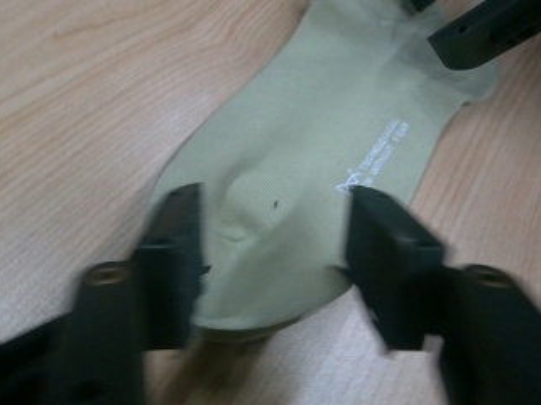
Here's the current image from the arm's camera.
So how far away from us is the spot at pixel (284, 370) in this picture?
11.3 cm
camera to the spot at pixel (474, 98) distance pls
18.4 cm
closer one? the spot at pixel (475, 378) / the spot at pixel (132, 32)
the spot at pixel (475, 378)
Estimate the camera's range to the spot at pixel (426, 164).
16.1 cm
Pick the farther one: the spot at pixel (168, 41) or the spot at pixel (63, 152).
the spot at pixel (168, 41)
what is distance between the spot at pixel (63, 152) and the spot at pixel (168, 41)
6.7 cm
